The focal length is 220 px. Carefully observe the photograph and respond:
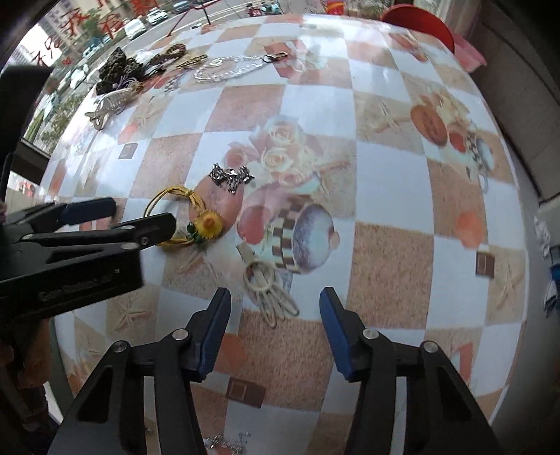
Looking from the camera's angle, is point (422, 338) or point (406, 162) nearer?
point (422, 338)

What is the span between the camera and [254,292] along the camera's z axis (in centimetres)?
13.1

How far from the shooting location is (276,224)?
13.8 cm

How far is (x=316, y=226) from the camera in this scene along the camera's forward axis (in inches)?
5.30

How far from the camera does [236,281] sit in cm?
13.4

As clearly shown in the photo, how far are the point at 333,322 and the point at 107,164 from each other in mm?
264

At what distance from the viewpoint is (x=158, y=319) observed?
135 mm

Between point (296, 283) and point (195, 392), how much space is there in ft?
0.364

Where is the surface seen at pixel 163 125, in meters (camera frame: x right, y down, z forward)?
(-0.112, -0.115, 0.176)

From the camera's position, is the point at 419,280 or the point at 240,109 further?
the point at 240,109

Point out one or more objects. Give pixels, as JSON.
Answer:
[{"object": "window", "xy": [104, 28]}]

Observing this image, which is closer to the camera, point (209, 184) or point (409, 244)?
point (409, 244)

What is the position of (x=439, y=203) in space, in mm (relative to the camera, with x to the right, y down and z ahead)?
(124, -27, 125)

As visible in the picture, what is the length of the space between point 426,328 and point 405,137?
0.148 metres

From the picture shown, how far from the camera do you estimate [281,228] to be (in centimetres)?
13.7

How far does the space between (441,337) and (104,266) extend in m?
0.199

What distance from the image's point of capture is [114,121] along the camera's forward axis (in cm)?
19.8

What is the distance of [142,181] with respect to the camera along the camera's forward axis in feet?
0.536
